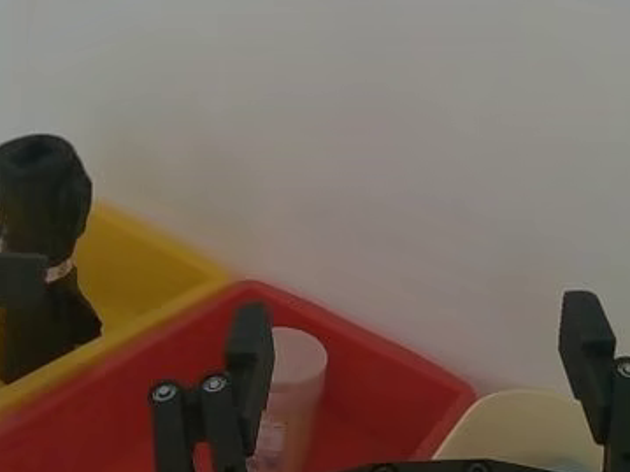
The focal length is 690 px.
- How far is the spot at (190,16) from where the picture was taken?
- 460 mm.
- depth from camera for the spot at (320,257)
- Maybe 472 mm.
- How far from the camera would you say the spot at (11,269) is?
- Somewhere near 313 mm.
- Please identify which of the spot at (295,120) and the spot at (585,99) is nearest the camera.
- Pretty sure it's the spot at (585,99).
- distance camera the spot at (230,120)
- The camera is 472 mm from the spot at (230,120).
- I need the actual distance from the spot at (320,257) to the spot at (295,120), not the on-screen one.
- Looks like 94 mm.
